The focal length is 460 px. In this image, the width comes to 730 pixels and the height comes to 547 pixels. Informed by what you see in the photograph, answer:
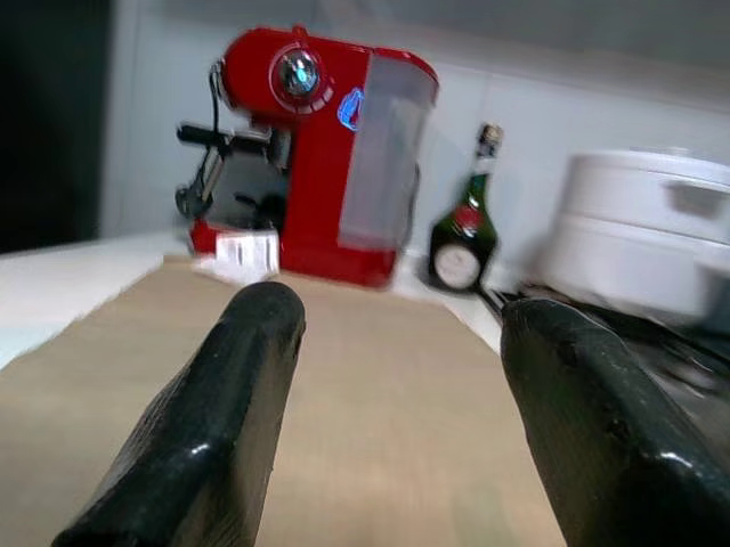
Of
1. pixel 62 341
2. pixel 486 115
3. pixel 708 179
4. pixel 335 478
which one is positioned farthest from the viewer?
pixel 486 115

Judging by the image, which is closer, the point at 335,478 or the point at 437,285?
the point at 335,478

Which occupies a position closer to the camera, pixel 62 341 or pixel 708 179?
pixel 62 341

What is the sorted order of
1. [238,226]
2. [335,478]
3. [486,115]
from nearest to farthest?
1. [335,478]
2. [238,226]
3. [486,115]

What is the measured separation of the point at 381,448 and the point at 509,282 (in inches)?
20.62

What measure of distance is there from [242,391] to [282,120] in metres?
0.491

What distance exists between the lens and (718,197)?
1.482ft

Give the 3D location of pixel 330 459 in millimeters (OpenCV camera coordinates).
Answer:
(-14, 79, 192)

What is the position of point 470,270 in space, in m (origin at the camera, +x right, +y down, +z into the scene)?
(0.140, 0.001, 0.610)

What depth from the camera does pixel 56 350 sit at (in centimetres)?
23.7

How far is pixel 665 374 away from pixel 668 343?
66 millimetres

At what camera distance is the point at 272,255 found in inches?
19.88

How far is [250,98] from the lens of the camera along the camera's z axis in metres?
0.505

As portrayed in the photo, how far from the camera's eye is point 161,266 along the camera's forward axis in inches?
17.20

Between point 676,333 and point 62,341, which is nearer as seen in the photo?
point 62,341

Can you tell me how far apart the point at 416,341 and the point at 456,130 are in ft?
1.378

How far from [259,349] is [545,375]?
0.049 meters

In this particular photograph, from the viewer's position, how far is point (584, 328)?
77 mm

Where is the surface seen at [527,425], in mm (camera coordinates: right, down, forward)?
(32, 31, 91)

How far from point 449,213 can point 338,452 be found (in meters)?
0.471

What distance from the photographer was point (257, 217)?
0.562 metres

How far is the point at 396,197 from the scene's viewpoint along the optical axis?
54.4cm

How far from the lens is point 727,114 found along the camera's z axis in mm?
745
